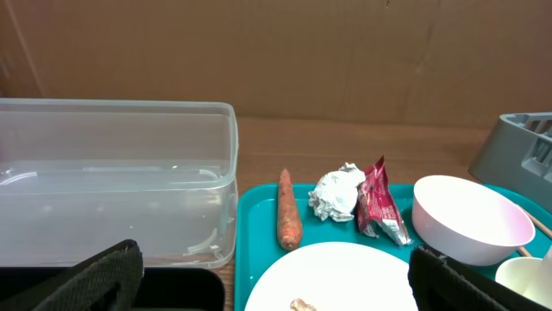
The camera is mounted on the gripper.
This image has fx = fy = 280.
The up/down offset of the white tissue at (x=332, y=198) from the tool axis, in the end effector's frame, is 12.0 cm down.
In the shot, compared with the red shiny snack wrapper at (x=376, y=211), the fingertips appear lower.
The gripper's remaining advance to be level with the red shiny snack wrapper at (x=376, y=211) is 20.1 cm.
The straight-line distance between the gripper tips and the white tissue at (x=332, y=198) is 25.0 cm.
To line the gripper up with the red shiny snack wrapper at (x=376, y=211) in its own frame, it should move 12.0 cm to the right and 13.4 cm down.
